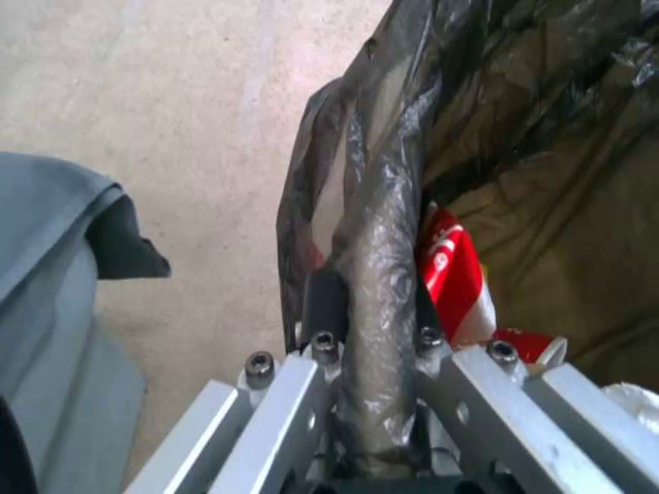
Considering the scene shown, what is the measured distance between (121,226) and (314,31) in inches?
29.83

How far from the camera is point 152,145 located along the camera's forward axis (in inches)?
27.77

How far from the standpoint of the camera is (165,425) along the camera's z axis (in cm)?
47.8

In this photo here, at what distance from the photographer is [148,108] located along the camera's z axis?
0.758 m

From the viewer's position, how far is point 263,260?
0.600 meters

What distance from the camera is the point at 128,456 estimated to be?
0.452 metres

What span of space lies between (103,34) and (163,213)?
20.72 inches

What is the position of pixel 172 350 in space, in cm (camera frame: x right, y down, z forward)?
(-24.5, 11.9, 52.3)

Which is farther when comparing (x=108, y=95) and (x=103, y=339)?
(x=108, y=95)

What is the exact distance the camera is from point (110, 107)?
2.464 ft

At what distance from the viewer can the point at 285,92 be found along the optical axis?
81.4cm

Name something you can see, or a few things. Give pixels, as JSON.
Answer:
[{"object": "dark bag", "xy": [384, 226]}]

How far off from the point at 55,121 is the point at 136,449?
0.588 metres

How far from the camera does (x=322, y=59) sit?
0.887 meters

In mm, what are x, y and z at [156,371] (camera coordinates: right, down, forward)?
(-263, 139, 509)

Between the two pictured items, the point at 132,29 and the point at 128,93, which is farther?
the point at 132,29

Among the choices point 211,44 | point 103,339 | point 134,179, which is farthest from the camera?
point 211,44

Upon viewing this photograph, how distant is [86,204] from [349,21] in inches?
34.17
